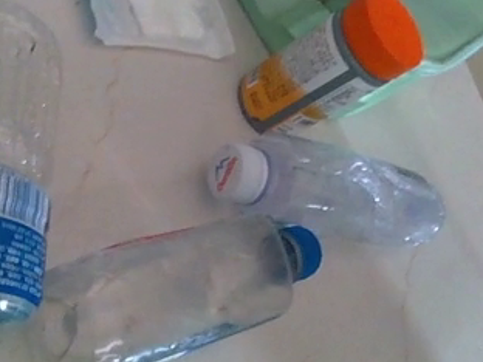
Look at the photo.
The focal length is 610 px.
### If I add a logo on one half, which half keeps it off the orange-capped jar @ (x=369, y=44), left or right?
left

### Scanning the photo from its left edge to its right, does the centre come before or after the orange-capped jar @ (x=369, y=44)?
before

